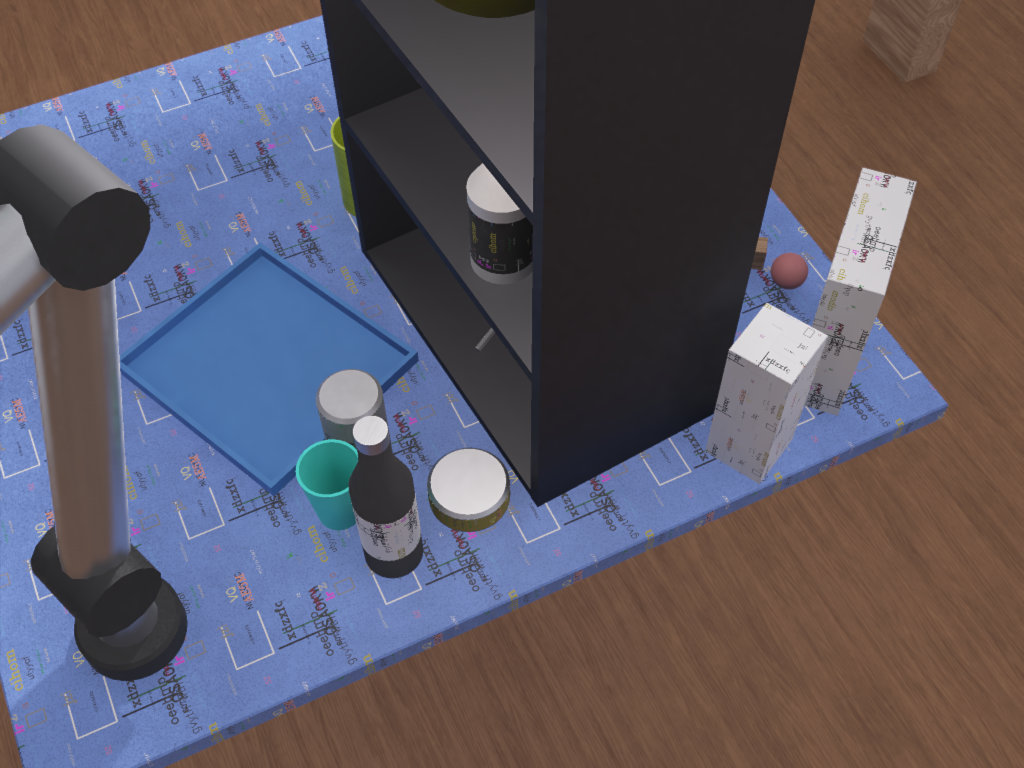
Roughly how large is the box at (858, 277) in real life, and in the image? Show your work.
True size ~ 25.9 cm
Endpoints: (816, 408), (891, 175)
Apparent size = sqrt((891 - 816)**2 + (408 - 175)**2) = 245 px
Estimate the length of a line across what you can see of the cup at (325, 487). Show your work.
True size ~ 8.8 cm
Endpoints: (324, 525), (327, 440)
Apparent size = sqrt((327 - 324)**2 + (525 - 440)**2) = 85 px
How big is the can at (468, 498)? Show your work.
True size ~ 8.7 cm
Endpoints: (468, 448), (468, 531)
Apparent size = 531 - 448 = 83 px
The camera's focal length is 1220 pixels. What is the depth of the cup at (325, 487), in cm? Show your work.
Distance = focal length * true size / apparent size = 1220 * 8.8 / 85 = 126.3 cm
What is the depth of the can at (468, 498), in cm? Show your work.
Distance = focal length * true size / apparent size = 1220 * 8.7 / 83 = 127.9 cm
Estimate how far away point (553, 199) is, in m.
0.893
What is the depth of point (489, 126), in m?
0.971
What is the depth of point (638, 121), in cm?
87.9
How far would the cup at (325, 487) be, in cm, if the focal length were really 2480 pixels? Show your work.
Distance = focal length * true size / apparent size = 2480 * 8.8 / 85 = 256.8 cm
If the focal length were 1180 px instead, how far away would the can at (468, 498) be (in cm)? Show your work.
Distance = focal length * true size / apparent size = 1180 * 8.7 / 83 = 123.7 cm
